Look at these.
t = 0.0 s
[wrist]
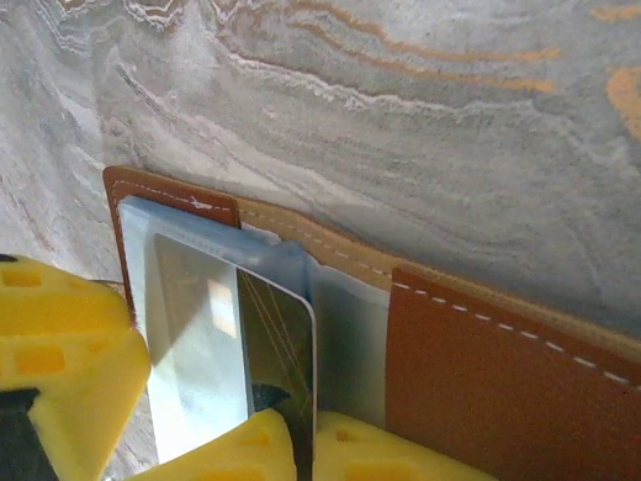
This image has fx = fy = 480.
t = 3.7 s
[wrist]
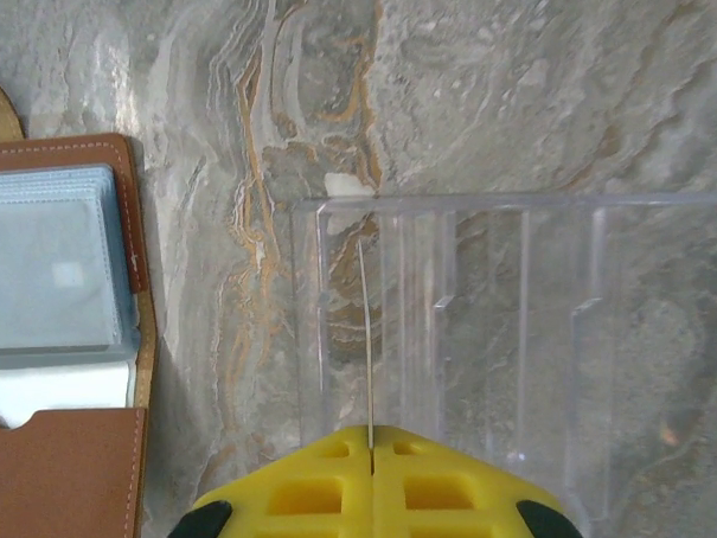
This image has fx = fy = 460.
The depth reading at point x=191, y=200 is 16.9 cm.
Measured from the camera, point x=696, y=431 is 16.3 cm away.
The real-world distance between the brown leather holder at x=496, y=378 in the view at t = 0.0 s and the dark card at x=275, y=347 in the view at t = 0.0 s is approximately 3.8 cm.
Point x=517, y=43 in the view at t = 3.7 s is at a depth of 15.2 cm.
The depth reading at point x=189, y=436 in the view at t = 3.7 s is 18.2 cm.
